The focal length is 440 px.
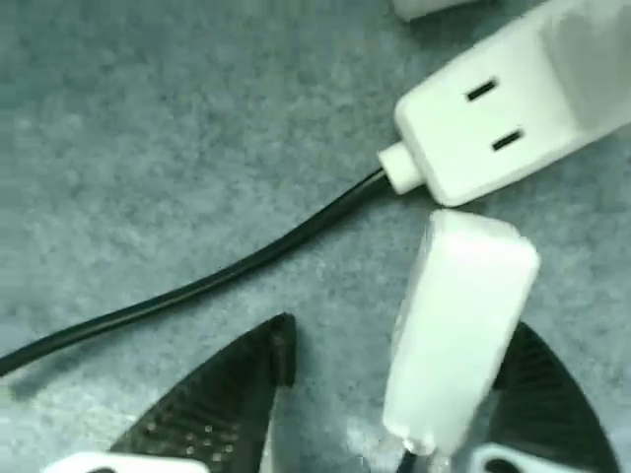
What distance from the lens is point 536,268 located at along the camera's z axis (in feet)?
0.277

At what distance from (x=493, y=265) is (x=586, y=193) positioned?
0.143 ft

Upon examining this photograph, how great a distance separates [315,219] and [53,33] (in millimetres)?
84

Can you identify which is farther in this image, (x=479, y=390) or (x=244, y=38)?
(x=244, y=38)

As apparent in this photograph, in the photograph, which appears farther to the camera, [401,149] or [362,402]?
[362,402]

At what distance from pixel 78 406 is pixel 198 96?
95 millimetres

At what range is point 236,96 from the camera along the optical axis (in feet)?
0.373

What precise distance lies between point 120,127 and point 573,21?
0.106m

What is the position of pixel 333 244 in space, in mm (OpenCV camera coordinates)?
(2, 2, 116)

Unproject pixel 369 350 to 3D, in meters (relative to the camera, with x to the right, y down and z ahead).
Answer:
(0.011, 0.030, 0.119)

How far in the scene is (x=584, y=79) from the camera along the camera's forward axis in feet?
0.273

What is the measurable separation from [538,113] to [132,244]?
0.104 metres

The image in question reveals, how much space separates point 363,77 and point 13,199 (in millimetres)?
100

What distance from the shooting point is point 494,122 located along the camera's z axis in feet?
0.296

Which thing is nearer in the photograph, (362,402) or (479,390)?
(479,390)

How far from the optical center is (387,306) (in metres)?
0.117

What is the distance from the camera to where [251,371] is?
0.311 feet

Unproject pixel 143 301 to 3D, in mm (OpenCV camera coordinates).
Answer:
(-51, 18, 123)

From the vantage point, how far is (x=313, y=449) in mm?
124

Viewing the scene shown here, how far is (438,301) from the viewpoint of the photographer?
0.088m

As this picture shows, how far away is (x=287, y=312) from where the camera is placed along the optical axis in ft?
0.392
